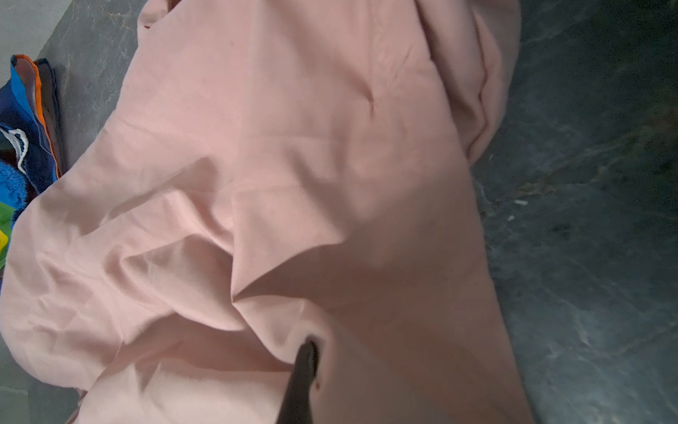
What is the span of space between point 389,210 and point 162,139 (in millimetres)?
175

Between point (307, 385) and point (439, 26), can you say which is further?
point (439, 26)

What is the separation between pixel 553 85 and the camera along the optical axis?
0.116m

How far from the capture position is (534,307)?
0.120 m

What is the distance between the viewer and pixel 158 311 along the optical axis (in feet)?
0.580

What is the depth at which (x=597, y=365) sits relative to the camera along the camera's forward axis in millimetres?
113

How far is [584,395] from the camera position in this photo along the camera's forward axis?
114 mm

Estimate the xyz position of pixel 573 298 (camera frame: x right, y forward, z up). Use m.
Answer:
(0.095, 0.115, -0.033)

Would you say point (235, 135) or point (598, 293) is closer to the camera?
point (598, 293)

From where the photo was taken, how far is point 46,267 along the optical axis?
0.199 meters

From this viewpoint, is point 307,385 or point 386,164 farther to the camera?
point 386,164

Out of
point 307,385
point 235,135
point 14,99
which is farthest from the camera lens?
point 14,99

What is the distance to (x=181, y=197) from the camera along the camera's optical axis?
16.9 cm

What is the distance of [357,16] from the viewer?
0.405ft

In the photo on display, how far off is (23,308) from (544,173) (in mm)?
392

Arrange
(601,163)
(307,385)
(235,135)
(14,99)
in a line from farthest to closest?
(14,99), (235,135), (601,163), (307,385)

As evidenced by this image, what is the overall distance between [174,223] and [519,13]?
8.50 inches

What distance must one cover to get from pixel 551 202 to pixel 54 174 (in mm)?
523

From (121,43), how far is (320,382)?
1.222ft

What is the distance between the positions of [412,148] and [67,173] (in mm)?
283

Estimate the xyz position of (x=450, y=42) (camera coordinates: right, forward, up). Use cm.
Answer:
(4.6, 11.2, 6.7)

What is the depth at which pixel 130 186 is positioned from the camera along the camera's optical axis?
0.193 meters

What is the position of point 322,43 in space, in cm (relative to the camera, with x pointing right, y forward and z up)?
(-0.9, 13.0, 8.0)
